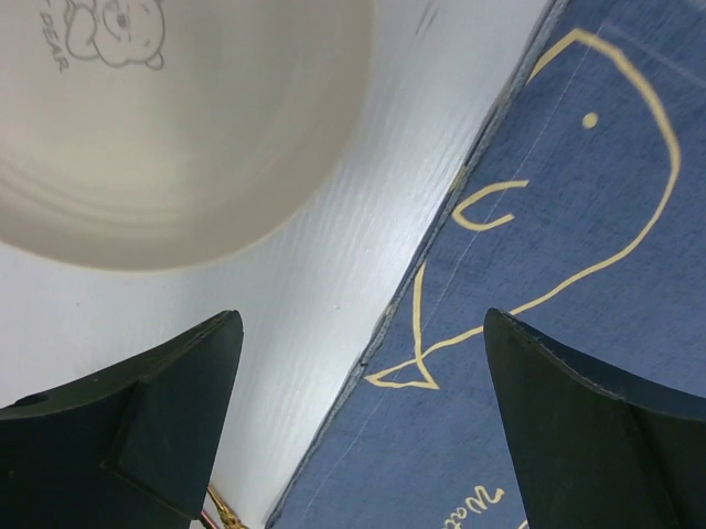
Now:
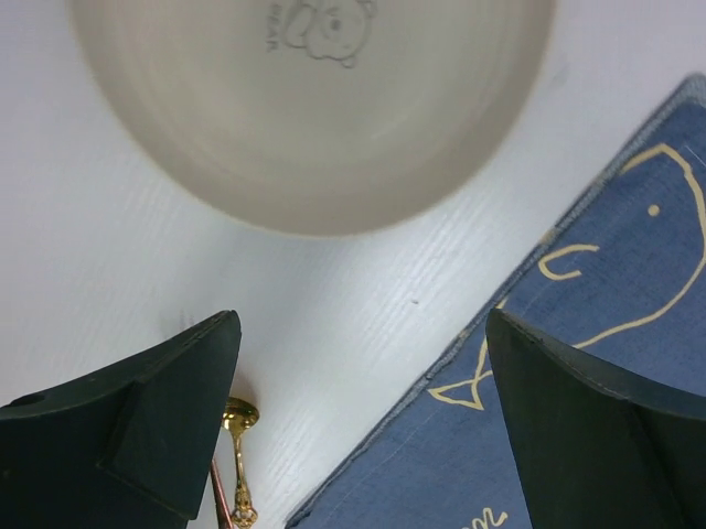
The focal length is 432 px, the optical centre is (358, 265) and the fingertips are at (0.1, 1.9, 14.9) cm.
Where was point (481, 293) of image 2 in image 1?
[399, 263]
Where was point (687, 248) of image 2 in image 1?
[649, 161]
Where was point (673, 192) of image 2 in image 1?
[609, 91]
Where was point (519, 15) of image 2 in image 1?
out of view
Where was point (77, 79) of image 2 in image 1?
out of view
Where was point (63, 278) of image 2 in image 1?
out of view
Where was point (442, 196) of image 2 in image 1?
[325, 175]
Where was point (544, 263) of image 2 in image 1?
[460, 213]
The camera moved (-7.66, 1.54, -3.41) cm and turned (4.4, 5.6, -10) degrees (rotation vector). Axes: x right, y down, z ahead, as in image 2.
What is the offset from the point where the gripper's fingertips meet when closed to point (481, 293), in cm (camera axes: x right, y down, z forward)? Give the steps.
Match in image 1: (399, 263)
Lens distortion: small
With the camera's turn undone = (399, 263) rotated by (-4.4, -5.6, 10) degrees = (354, 299)
Parallax in x = 354 - 481 = -127 px
Pixels from centre = 354 - 358 = -4 px
Depth = (focal length · move right - pixels from centre · move ahead) / parallax = (432 · (-7.66) - (-4) · (-3.41)) / (-127) = (-3309.12 - 13.64) / (-127) = -3322.76 / (-127) = 26.2 cm
Right of the camera = (x - centre x) · depth / focal length = (481 - 358) · 26.2 / 432 = 7.5 cm
Down from the camera = (y - centre y) · depth / focal length = (293 - 265) · 26.2 / 432 = 1.7 cm
Offset = (right, down, depth) - fingertips = (7.5, 1.7, 26.2) - (0.1, 1.9, 14.9) = (7.4, -0.2, 11.3) cm
If I closed now, would that point be between the fingertips? no
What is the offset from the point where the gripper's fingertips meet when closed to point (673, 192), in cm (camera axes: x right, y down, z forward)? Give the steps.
Match in image 1: (609, 91)
Lens distortion: small
With the camera's turn undone = (609, 91) rotated by (-4.4, -5.6, 10) degrees = (572, 175)
Parallax in x = 572 - 673 = -101 px
Pixels from centre = 572 - 358 = 214 px
Depth = (focal length · move right - pixels from centre · move ahead) / parallax = (432 · (-7.66) - 214 · (-3.41)) / (-101) = (-3309.12 - (-729.74)) / (-101) = -2579.38 / (-101) = 25.5 cm
Right of the camera ≈ 18.8 cm
Down from the camera ≈ -4.4 cm
Offset = (right, down, depth) - fingertips = (18.8, -4.4, 25.5) - (0.1, 1.9, 14.9) = (18.7, -6.3, 10.6) cm
If I closed now, would that point be between the fingertips? no
